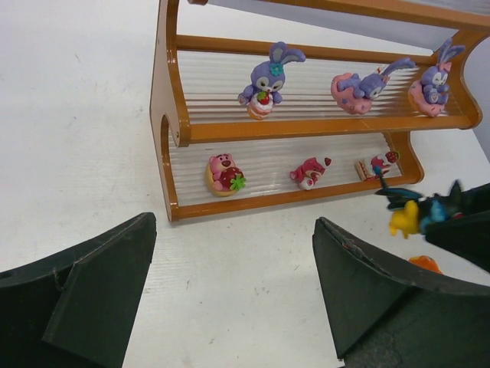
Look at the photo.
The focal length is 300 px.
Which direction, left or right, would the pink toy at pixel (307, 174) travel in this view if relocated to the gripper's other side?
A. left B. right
A.
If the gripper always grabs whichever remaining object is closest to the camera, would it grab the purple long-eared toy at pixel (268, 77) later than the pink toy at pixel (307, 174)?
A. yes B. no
B.
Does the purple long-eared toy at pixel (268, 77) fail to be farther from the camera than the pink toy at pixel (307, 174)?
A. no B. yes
B.
